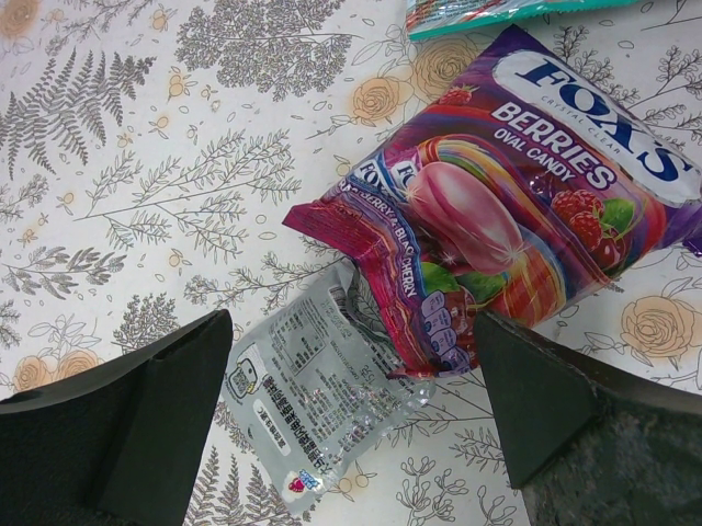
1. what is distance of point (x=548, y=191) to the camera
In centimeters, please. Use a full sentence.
From the lens, point (x=548, y=191) is about 15.2 cm away.
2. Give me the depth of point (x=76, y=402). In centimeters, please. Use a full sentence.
Relative to the camera, point (x=76, y=402) sits at a depth of 7.1 cm.
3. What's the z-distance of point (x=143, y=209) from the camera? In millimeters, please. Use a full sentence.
Point (x=143, y=209) sits 276 mm from the camera.
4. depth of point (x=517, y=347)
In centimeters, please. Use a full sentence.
The distance between the lens and point (x=517, y=347) is 11.1 cm.
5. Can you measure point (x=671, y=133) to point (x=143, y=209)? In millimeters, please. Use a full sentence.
The vector from point (x=671, y=133) to point (x=143, y=209) has a length of 293 mm.
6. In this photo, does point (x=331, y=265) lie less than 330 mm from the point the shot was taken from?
yes
